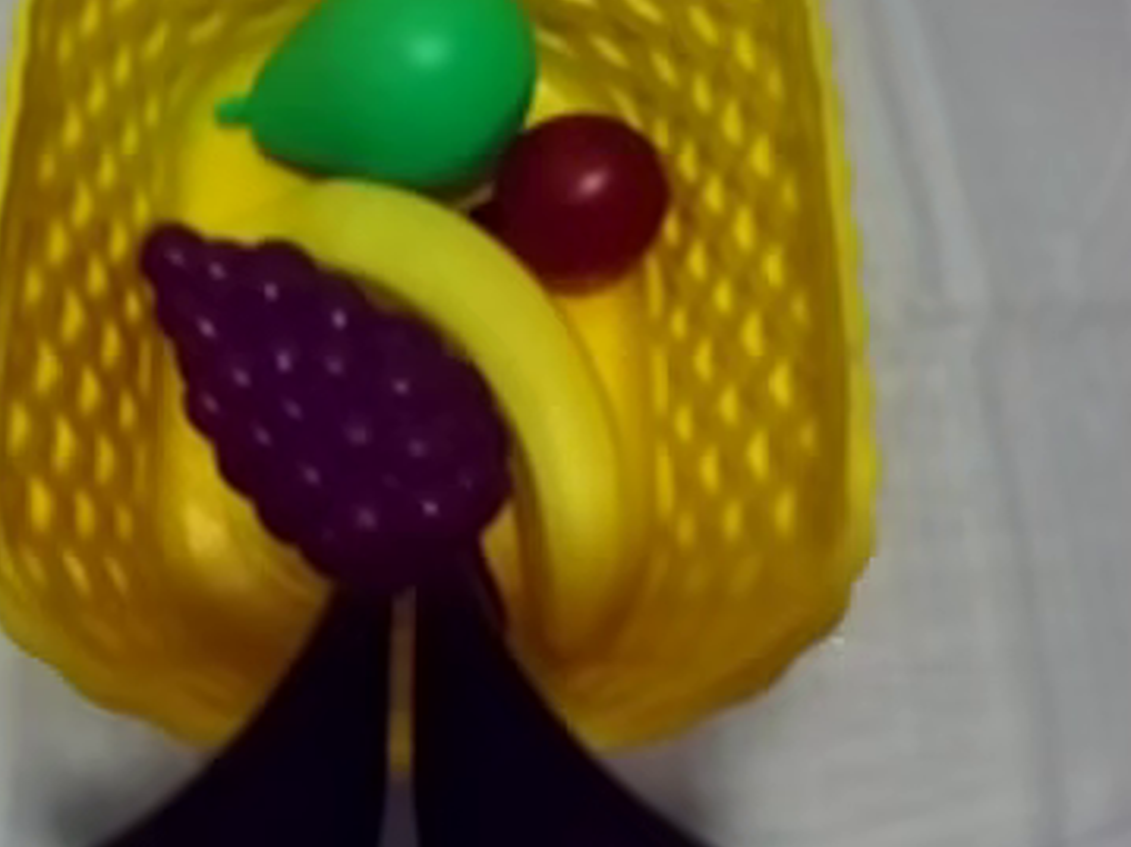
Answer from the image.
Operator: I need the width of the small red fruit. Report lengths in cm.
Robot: 4.4 centimeters
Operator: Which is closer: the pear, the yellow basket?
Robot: the yellow basket
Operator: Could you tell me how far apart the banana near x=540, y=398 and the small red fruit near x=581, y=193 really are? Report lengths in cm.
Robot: 5.5 centimeters
